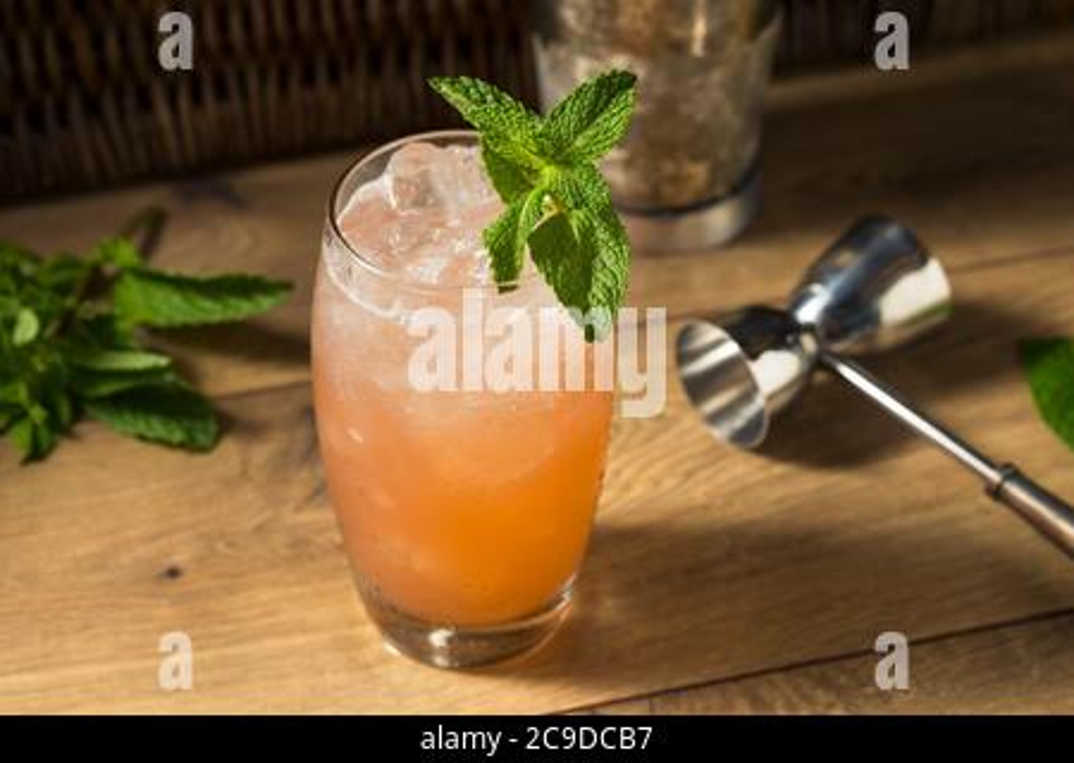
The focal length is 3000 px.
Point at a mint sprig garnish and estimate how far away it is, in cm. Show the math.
Location: (554, 189)
Edges: (495, 87), (597, 337)
Apparent size = sqrt((597 - 495)^2 + (337 - 87)^2) = 270 px
Actual size ≈ 6.5 cm
Depth = focal length * actual size / apparent size = 3000 * 6.5 / 270 = 72.2 cm
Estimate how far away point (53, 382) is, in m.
0.859
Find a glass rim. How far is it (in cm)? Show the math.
Location: (366, 258)
Edges: (366, 153), (449, 289)
Apparent size = sqrt((449 - 366)^2 + (289 - 153)^2) = 159 px
Actual size ≈ 4.0 cm
Depth = focal length * actual size / apparent size = 3000 * 4.0 / 159 = 75.5 cm
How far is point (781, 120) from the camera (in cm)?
98.6
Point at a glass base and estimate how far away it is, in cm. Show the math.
Location: (464, 635)
Edges: (380, 633), (554, 633)
Apparent size = 554 - 380 = 174 px
Actual size ≈ 4.6 cm
Depth = focal length * actual size / apparent size = 3000 * 4.6 / 174 = 79.3 cm
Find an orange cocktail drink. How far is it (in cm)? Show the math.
Location: (461, 439)
Edges: (394, 144), (495, 659)
Apparent size = sqrt((495 - 394)^2 + (659 - 144)^2) = 525 px
Actual size ≈ 13.2 cm
Depth = focal length * actual size / apparent size = 3000 * 13.2 / 525 = 75.4 cm
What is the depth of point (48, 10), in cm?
91.9
